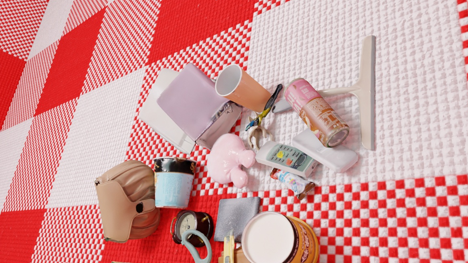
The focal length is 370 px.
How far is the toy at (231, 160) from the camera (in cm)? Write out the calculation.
Opposite edges: (238, 135), (221, 184)
Real span across the line of sight ≈ 11.7 cm
Span in pixels = √((238 − 221)² + (184 − 135)²) = 52 px
Depth = focal length × real span / span in pixels = 370 × 11.7 / 52 = 83.2 cm
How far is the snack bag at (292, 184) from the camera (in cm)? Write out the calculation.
Opposite edges: (270, 172), (309, 191)
Real span across the line of sight ≈ 8.6 cm
Span in pixels = √((309 − 270)² + (191 − 172)²) = 43 px
Depth = focal length × real span / span in pixels = 370 × 8.6 / 43 = 74.0 cm
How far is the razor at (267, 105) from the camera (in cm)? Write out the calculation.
Opposite edges: (282, 84), (247, 130)
Real span across the line of sight ≈ 13.2 cm
Span in pixels = √((282 − 247)² + (130 − 84)²) = 58 px
Depth = focal length × real span / span in pixels = 370 × 13.2 / 58 = 84.2 cm
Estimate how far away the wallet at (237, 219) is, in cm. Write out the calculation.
Opposite edges: (217, 212), (258, 212)
Real span across the line of sight ≈ 8.9 cm
Span in pixels = 258 − 217 = 41 px
Depth = focal length × real span / span in pixels = 370 × 8.9 / 41 = 80.3 cm
